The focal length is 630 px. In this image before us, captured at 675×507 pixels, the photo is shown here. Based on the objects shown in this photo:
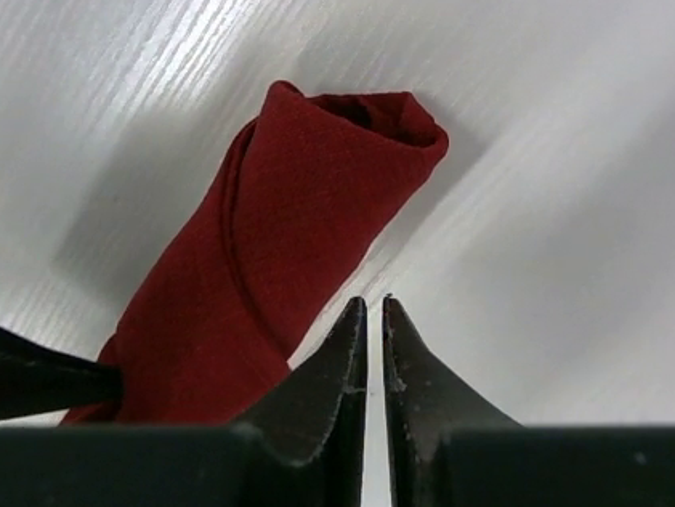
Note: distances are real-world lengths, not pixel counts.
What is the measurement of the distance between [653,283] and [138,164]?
0.17 metres

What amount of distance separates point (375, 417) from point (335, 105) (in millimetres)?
122

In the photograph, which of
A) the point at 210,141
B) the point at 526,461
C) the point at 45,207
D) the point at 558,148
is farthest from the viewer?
the point at 45,207

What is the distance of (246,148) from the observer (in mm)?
165

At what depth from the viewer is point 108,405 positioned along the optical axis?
20.4 centimetres

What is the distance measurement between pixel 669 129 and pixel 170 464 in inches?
7.12

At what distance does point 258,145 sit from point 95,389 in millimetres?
96

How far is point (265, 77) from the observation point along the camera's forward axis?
0.19 meters

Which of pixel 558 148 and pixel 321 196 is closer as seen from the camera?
pixel 321 196

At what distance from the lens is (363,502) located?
0.07 m

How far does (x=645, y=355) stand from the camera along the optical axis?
7.81 inches

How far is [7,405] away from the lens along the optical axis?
0.19 meters

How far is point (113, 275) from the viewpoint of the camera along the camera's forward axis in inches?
8.97

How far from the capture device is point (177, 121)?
203 mm

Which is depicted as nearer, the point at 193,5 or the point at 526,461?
the point at 526,461

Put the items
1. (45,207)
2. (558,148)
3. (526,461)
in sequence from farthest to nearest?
(45,207) > (558,148) > (526,461)

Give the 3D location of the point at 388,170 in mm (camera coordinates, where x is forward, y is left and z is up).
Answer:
(154, -13, 21)

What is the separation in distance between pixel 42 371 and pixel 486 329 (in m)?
0.14

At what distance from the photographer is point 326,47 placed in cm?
18.5

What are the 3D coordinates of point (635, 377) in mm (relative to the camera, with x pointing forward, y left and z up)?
(202, -98, -41)

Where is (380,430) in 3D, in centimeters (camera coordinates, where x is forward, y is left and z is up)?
(7.3, -0.5, -2.0)

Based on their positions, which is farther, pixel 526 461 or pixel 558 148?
pixel 558 148

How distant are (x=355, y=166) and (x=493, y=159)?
0.06 metres
